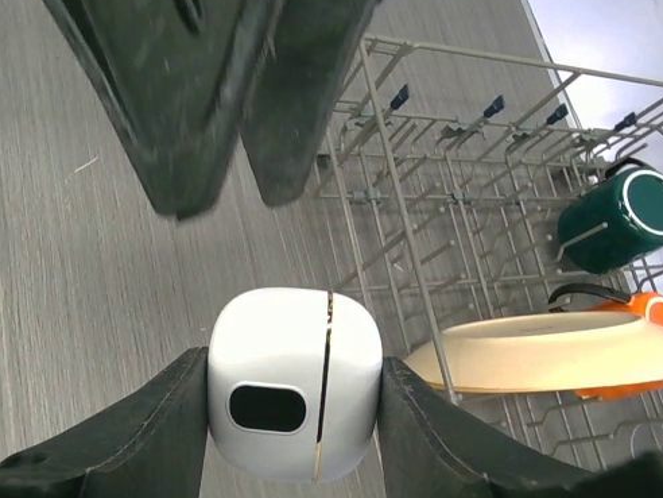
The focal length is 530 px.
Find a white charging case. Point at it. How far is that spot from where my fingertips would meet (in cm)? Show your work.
Where the fingertips would meet: at (292, 368), depth ≈ 14.9 cm
White charging case: at (293, 352), depth ≈ 12.4 cm
Ahead = object depth - fingertip depth = 12.4 - 14.9 = -2.5 cm
Right of the fingertips ≈ 0.1 cm
Down from the fingertips ≈ -0.7 cm
Straight-line distance = √(ahead² + right² + down²) = √((-2.5)² + 0.1² + (-0.7)²) = 2.6 cm
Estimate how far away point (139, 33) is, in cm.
9.9
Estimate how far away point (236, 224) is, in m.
0.471
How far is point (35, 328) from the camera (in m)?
0.387
